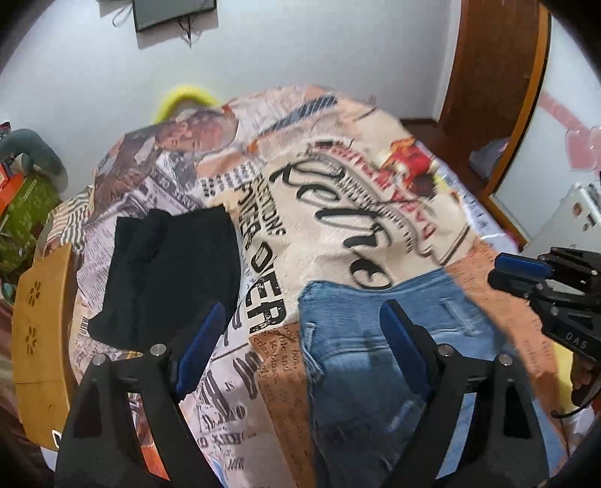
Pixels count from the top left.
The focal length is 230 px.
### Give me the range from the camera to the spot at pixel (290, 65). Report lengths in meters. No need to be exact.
1.05 meters

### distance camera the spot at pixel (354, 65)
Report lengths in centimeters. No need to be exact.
117 centimeters

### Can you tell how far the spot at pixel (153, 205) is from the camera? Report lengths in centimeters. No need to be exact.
40 centimeters

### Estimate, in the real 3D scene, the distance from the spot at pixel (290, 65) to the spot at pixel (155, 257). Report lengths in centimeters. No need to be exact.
129 centimeters

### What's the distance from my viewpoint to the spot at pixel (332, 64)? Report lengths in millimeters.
1126 millimeters

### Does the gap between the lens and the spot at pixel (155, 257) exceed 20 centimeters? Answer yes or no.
yes

